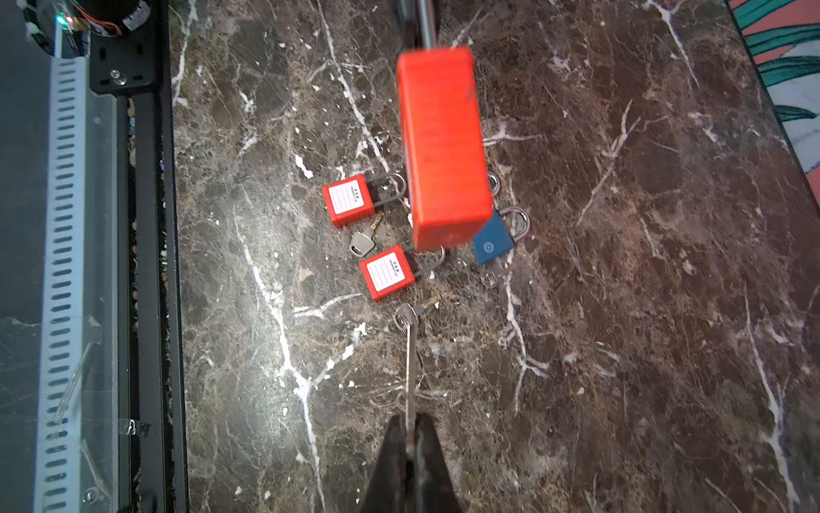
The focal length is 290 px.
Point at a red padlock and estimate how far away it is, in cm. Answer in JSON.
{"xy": [351, 205], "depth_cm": 29.4}
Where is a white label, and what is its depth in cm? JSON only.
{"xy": [385, 271], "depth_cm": 28.3}
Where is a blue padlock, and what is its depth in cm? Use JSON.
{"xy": [493, 241], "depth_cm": 29.6}
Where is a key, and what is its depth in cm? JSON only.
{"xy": [363, 244], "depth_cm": 30.6}
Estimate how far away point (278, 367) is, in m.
0.284
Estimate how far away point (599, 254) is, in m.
0.314
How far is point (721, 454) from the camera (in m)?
0.281
